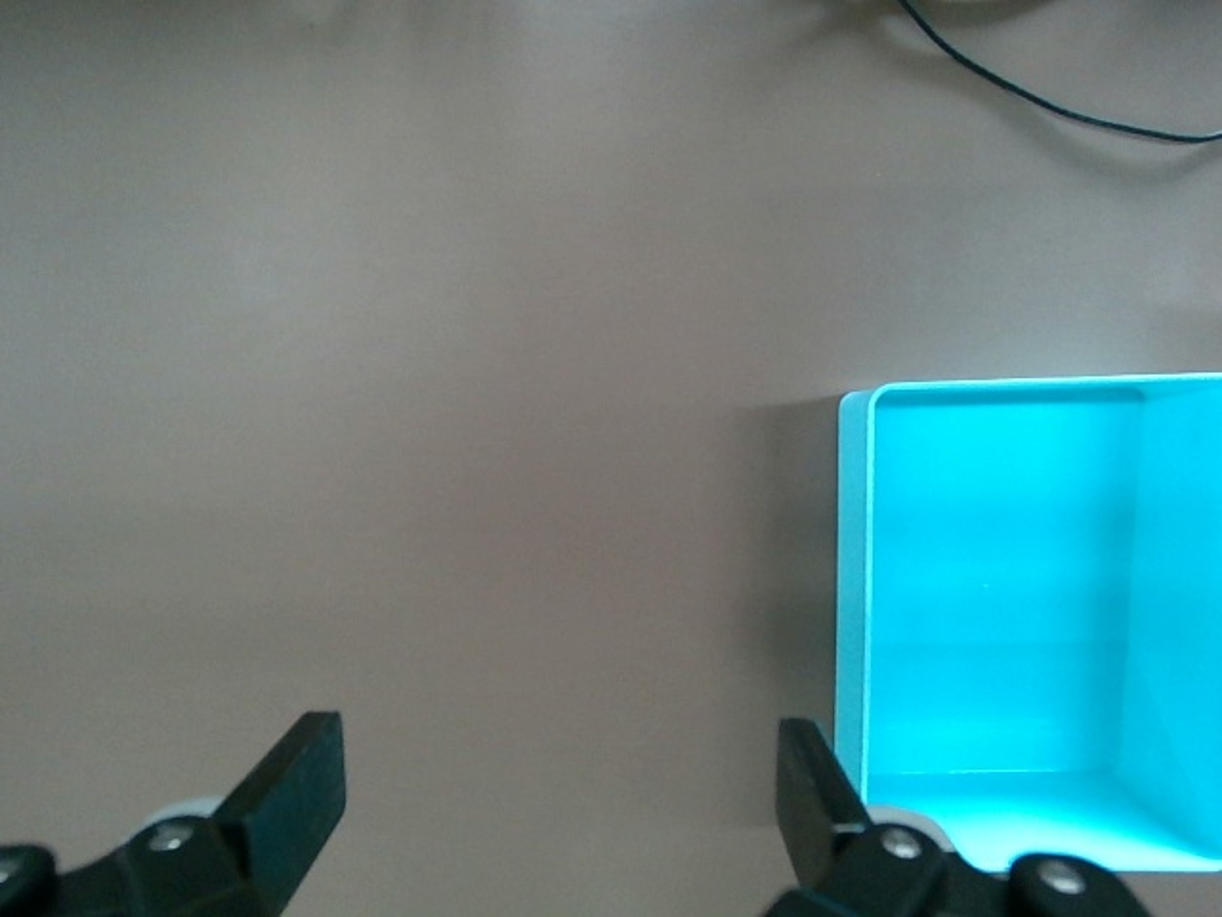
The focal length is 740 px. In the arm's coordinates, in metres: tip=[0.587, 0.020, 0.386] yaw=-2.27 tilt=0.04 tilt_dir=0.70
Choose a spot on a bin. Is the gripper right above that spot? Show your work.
Bin: at (856, 595)
Spot straight below the gripper: (616, 484)
Error right in the picture ≈ 0.160 m
Error up in the picture ≈ -0.066 m
Picture right, in the arm's axes = (cos(yaw), sin(yaw)) = (cos(-2.27), sin(-2.27)) = (-0.644, -0.765)
Picture up, in the arm's axes = (-sin(yaw), cos(yaw)) = (0.765, -0.644)
Move = error right × picture right + error up × picture up = 0.160 × (-0.644, -0.765) + (-0.066) × (0.765, -0.644) = (-0.154, -0.080) m
Target = tip + move = (0.587, 0.020) + (-0.154, -0.080) = (0.433, -0.060) m
Length of the move = √((-0.154)² + (-0.080)²) = 0.174 m
Lined up (within 0.02 m)? 0.174 ≥ 0.02, so no
